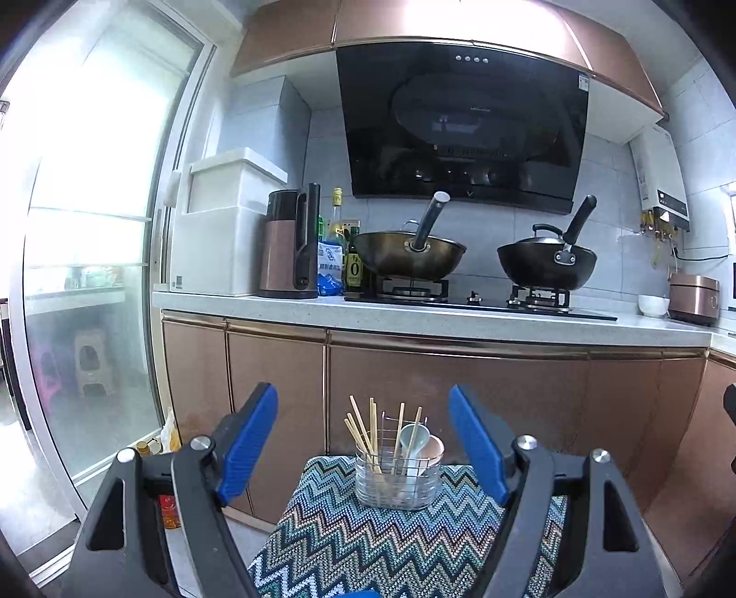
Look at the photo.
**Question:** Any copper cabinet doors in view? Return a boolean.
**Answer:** True

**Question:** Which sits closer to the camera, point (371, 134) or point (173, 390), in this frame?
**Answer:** Going with point (173, 390).

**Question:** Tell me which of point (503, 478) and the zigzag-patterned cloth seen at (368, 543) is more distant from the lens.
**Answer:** The more distant is the zigzag-patterned cloth seen at (368, 543).

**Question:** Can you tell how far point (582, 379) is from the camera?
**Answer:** 0.461 m from the camera.

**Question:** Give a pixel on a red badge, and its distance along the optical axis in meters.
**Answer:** This photo doesn't show any red badge.

